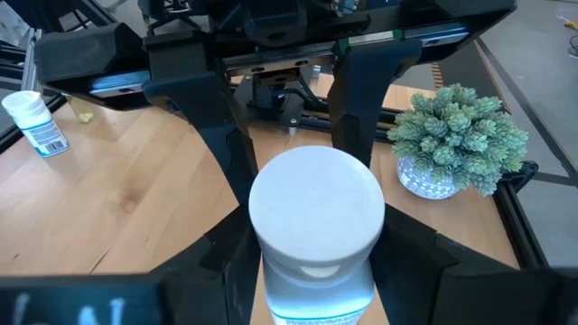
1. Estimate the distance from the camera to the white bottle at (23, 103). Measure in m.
0.368
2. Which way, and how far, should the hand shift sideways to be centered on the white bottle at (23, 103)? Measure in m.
0.351 left
